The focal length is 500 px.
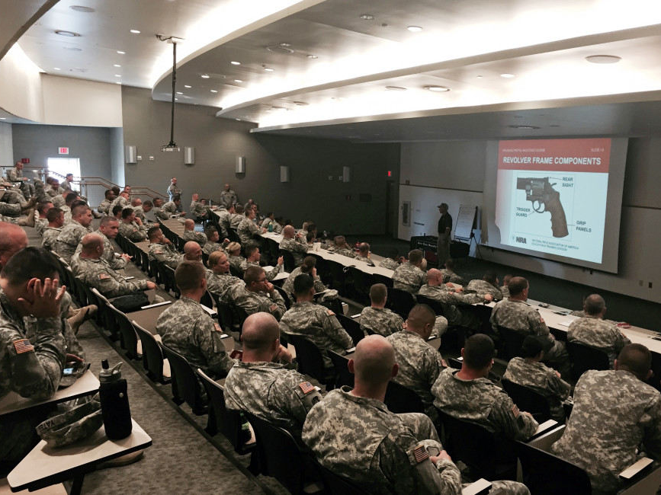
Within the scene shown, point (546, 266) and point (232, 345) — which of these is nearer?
point (232, 345)

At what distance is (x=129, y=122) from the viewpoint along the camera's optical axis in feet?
56.6

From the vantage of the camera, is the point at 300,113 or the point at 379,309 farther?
the point at 300,113

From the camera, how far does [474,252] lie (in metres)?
15.7

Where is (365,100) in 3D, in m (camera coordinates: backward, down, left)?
(-10.57, -3.14, -0.75)

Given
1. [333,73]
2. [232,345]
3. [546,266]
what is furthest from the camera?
[546,266]

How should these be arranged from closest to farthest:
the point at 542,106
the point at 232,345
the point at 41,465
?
1. the point at 41,465
2. the point at 232,345
3. the point at 542,106

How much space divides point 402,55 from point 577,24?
2.68 metres

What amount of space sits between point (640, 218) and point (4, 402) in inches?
475

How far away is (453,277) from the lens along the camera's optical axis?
330 inches

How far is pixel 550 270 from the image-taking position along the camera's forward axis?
42.6 ft

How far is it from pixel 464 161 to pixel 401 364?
43.4ft

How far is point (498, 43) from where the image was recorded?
590cm

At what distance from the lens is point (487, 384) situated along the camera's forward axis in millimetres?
3227

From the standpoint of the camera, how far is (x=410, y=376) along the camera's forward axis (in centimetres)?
390

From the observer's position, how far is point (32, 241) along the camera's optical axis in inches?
389

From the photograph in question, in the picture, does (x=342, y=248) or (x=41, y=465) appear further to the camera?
(x=342, y=248)

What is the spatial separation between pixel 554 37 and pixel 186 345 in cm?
493

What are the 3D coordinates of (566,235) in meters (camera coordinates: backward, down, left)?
(-12.22, -0.29, -5.79)

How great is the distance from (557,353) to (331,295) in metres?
2.76

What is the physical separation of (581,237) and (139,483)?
1141cm

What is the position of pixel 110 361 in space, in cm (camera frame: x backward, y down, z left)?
(-504, 116, 224)

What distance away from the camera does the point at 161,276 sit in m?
7.72
